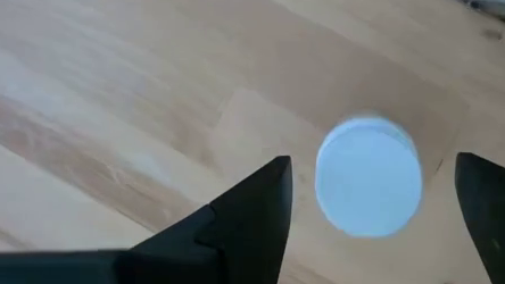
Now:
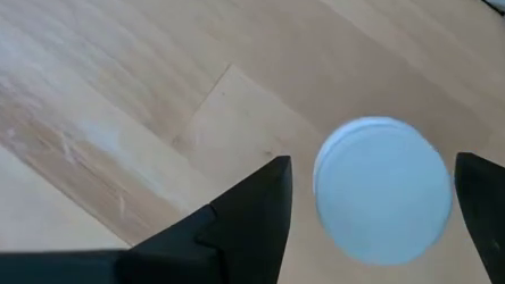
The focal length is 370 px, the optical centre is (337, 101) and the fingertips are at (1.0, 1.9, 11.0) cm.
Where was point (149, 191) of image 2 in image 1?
[187, 201]
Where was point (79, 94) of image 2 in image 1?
[116, 130]
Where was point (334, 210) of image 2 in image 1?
[330, 198]
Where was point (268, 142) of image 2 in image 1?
[277, 146]
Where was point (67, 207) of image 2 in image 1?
[125, 223]
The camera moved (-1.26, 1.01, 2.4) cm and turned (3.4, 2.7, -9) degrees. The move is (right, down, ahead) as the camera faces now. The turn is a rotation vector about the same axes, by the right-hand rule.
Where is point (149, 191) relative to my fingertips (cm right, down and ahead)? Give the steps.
Match in image 1: (187, 201)
Lens distortion: small
Corrected for the turn = (187, 201) rotated by (-3.4, -2.7, 9) degrees = (147, 200)
Parallax in y = 200 - 191 = 9 px, too small to triangulate
Estimated depth ≈ 16.5 cm
Right of the camera = (x - centre x) × depth / focal length = (149 - 337) × 16.5 / 370 = -8.4 cm
Down from the camera = (y - centre y) × depth / focal length = (191 - 101) × 16.5 / 370 = 4.0 cm
From the fingertips = (right, down, depth) - fingertips = (-8.4, 4.0, 16.5) - (1.0, 1.9, 11.0) = (-9.4, 2.1, 5.5) cm
Would closing now pinch that exact spot? no
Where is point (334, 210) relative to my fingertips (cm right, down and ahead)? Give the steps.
Match in image 1: (330, 198)
Lens distortion: small
Corrected for the turn = (330, 198) rotated by (-3.4, -2.7, 9) degrees = (295, 218)
Parallax in x = 295 - 334 = -39 px
Pixels from centre = 295 - 337 = -42 px
Depth = (focal length × move right - pixels from centre × move ahead) / parallax = (370 × (-1.26) - (-42) × 2.4) / (-39) = (-466.2 - (-100.8)) / (-39) = -365.4 / (-39) = 9.4 cm
Right of the camera = (x - centre x) × depth / focal length = (334 - 337) × 9.4 / 370 = -0.1 cm
Down from the camera = (y - centre y) × depth / focal length = (210 - 101) × 9.4 / 370 = 2.8 cm
From the fingertips = (right, down, depth) - fingertips = (-0.1, 2.8, 9.4) - (1.0, 1.9, 11.0) = (-1.1, 0.9, -1.6) cm
Would closing now pinch that exact spot? yes
